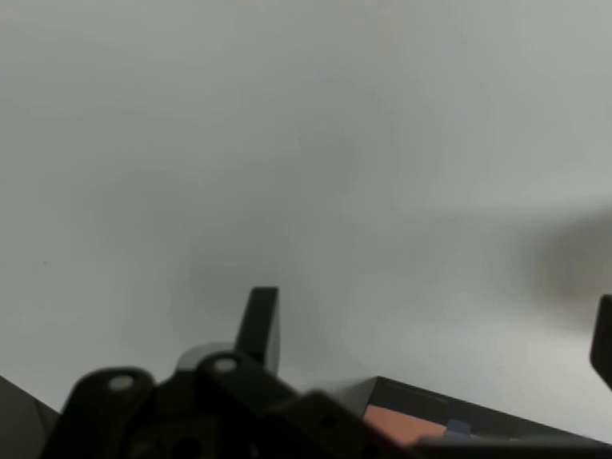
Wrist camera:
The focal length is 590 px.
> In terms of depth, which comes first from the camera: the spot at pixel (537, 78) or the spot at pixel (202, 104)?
the spot at pixel (537, 78)
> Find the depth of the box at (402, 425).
0.417 m
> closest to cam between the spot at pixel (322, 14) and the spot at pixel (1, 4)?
the spot at pixel (322, 14)
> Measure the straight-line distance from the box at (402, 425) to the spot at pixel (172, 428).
0.337 m
